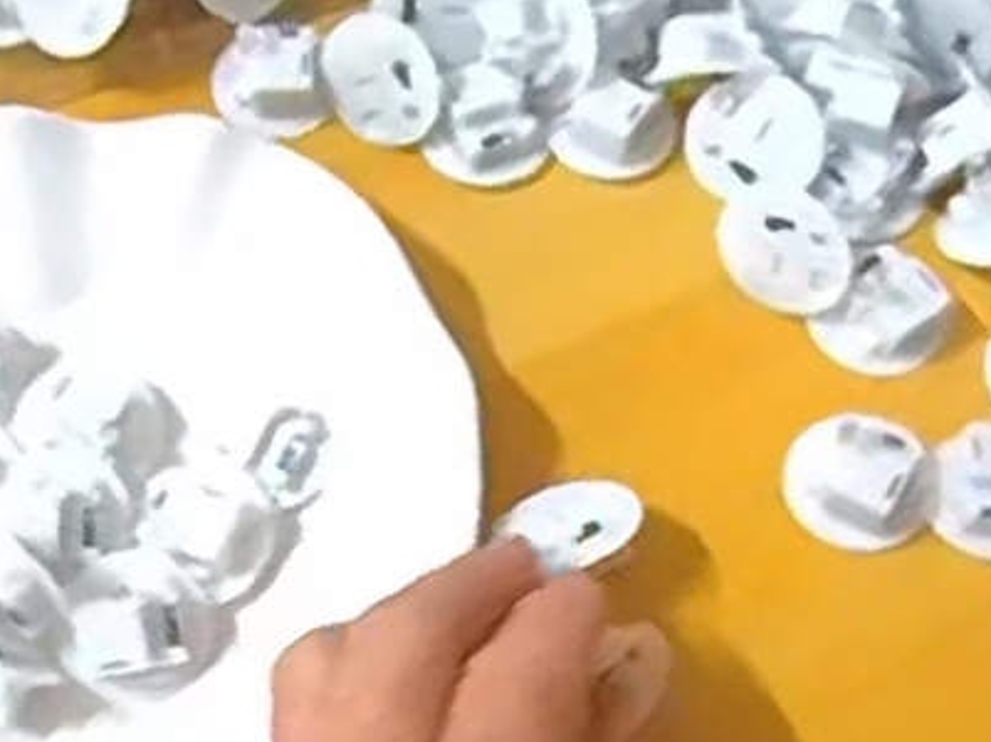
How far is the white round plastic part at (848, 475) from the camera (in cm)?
40.0
